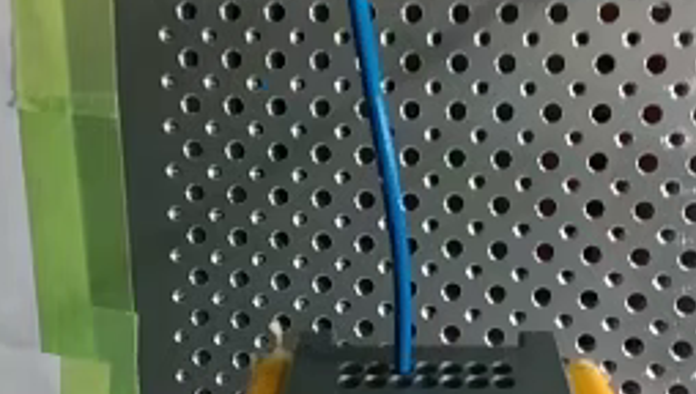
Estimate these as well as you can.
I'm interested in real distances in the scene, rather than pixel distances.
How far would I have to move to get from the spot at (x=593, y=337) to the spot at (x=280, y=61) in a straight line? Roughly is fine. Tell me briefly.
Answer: It's about 18 cm.
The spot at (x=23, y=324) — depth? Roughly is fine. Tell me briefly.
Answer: Close to 42 cm.
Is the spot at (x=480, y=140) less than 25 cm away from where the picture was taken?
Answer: No
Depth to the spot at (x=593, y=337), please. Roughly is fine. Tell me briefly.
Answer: Somewhere near 35 cm.
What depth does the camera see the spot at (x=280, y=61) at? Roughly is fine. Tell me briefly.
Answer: Close to 37 cm.
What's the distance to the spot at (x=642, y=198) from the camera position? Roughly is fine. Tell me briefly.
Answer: It's about 34 cm away.
